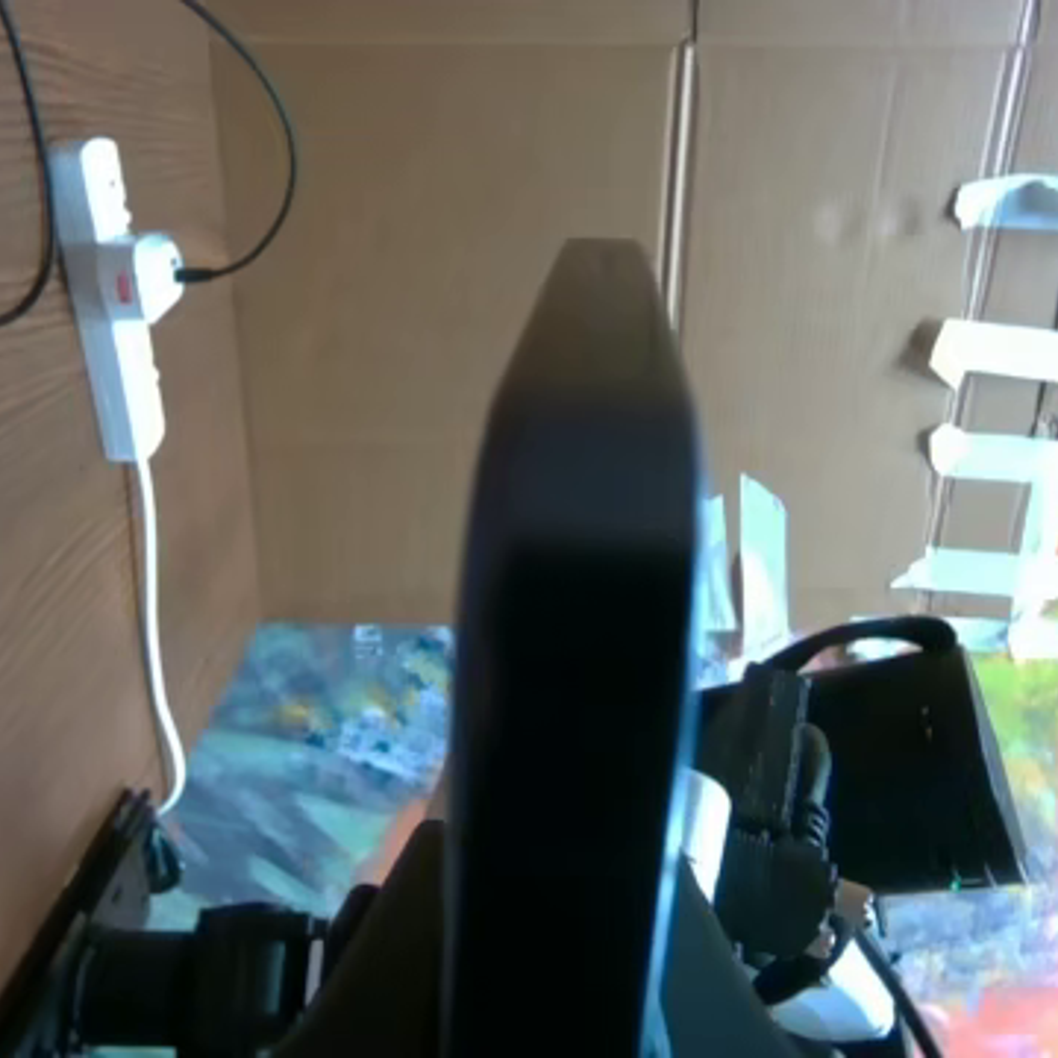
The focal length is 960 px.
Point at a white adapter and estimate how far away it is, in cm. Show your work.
Location: (121, 265)
Endpoints: (95, 140), (161, 441)
Span in the image = sqrt((161 - 95)^2 + (441 - 140)^2) = 308 px
Actual span ≈ 20.6 cm
Distance = focal length * actual span / span in the image = 960 * 20.6 / 308 = 64.2 cm
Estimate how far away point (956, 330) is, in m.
0.975
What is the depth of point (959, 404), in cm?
100.4
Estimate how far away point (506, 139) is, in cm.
91.5
